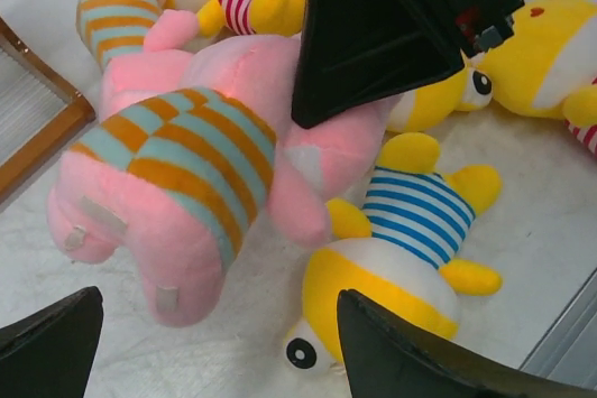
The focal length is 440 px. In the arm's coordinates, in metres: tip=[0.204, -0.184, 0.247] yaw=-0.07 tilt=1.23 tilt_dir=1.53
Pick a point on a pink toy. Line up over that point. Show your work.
Pink toy: pixel (196, 146)
Spot straight below the gripper: (254, 363)
Offset right in the image ≈ -0.010 m
Offset up in the image ≈ 0.058 m
Image right, in the arm's axes = (cos(yaw), sin(yaw)) = (cos(-0.07), sin(-0.07)) = (0.998, -0.070)
Image up, in the arm's axes = (-sin(yaw), cos(yaw)) = (0.070, 0.998)
Move = offset right * image right + offset up * image up = -0.010 * (0.998, -0.070) + 0.058 * (0.070, 0.998) = (-0.006, 0.059) m
Goal = tip + move = (0.204, -0.184) + (-0.006, 0.059) = (0.198, -0.125) m
Length of the move = sqrt((-0.006)^2 + 0.059^2) = 0.059 m
Already lined up (within 0.02 m)? 0.059 >= 0.02, so no
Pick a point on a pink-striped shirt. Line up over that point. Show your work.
Pink-striped shirt: pixel (586, 135)
Spot straight below the gripper: (254, 363)
Offset right in the image ≈ 0.286 m
Offset up in the image ≈ 0.185 m
Image right, in the arm's axes = (cos(yaw), sin(yaw)) = (cos(-0.07), sin(-0.07)) = (0.998, -0.070)
Image up, in the arm's axes = (-sin(yaw), cos(yaw)) = (0.070, 0.998)
Move = offset right * image right + offset up * image up = 0.286 * (0.998, -0.070) + 0.185 * (0.070, 0.998) = (0.298, 0.165) m
Goal = tip + move = (0.204, -0.184) + (0.298, 0.165) = (0.502, -0.019) m
Length of the move = sqrt(0.298^2 + 0.165^2) = 0.341 m
Already lined up (within 0.02 m)? 0.341 >= 0.02, so no
